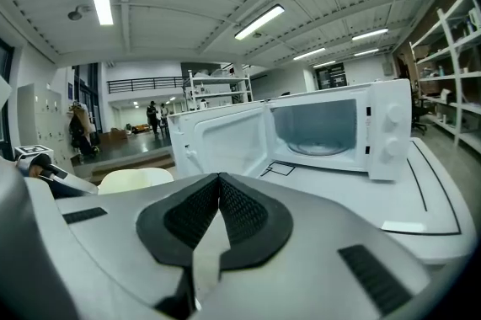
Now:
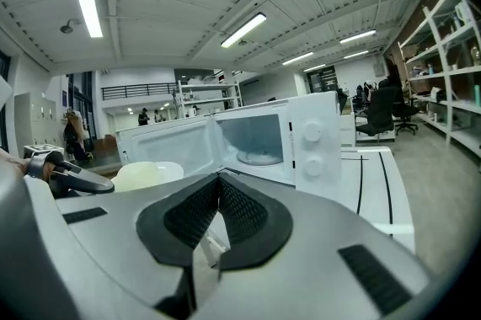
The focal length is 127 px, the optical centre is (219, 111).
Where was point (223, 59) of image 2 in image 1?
[234, 52]
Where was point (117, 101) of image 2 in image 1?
[123, 94]
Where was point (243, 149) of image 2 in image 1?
[291, 141]
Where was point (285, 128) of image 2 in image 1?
[363, 113]
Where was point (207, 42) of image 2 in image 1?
[220, 34]
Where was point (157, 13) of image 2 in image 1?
[171, 1]
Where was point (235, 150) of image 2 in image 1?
[283, 142]
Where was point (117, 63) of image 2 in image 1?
[126, 54]
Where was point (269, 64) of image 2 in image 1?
[279, 59]
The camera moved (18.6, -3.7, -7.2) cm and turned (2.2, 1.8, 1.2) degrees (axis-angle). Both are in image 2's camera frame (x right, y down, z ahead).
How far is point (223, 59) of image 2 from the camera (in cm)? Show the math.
Same point in image 1: (234, 52)
Lens distortion: small
Without the rotation = (234, 52) rotated by (-2.2, -1.8, -1.2) degrees = (229, 58)
Shift in x = 229 − 223 = 6 px, too small to triangulate
Depth by eye ≈ 437.1 cm
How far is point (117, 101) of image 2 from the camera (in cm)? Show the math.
Same point in image 1: (123, 94)
Lens distortion: too large to triangulate
Depth by eye ≈ 595.3 cm
